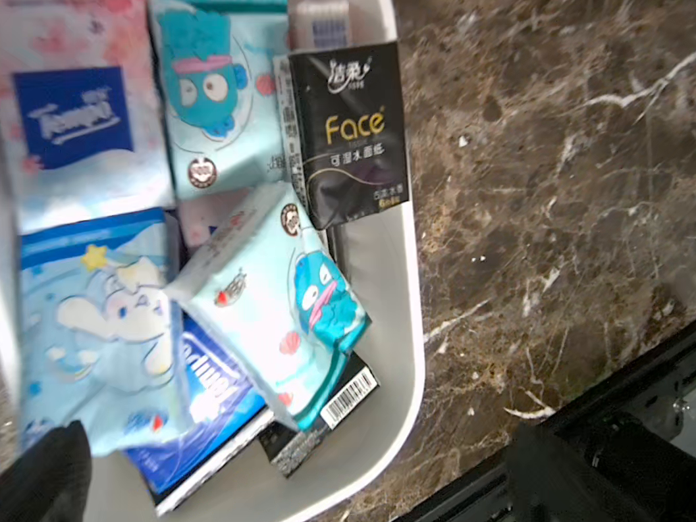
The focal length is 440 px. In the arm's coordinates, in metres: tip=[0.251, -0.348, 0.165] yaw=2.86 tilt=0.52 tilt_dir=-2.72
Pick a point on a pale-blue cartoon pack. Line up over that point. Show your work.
Pale-blue cartoon pack: at (97, 321)
Going straight down, the gripper lands at: (236, 335)
Error right in the image ≈ -0.042 m
Error up in the image ≈ 0.007 m
Image right, in the arm's axes = (cos(yaw), sin(yaw)) = (cos(2.86), sin(2.86)) = (-0.961, 0.278)
Image up, in the arm's axes = (-sin(yaw), cos(yaw)) = (-0.278, -0.961)
Move = error right × image right + error up × image up = -0.042 × (-0.961, 0.278) + 0.007 × (-0.278, -0.961) = (0.038, -0.018) m
New position = tip + move = (0.251, -0.348) + (0.038, -0.018) = (0.289, -0.366) m
Distance to move = √(0.038² + (-0.018)²) = 0.042 m
Lined up before moving (within 0.02 m)? 0.042 ≥ 0.02, so no
